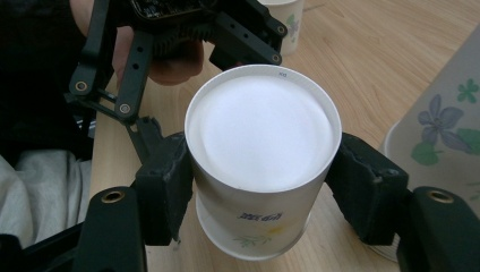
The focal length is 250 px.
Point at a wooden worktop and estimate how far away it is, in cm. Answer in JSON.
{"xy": [368, 50], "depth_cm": 33.6}
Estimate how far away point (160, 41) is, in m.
0.141
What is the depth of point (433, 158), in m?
0.107
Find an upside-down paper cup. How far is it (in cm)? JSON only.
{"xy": [259, 152], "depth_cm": 8.3}
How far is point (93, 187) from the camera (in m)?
0.271
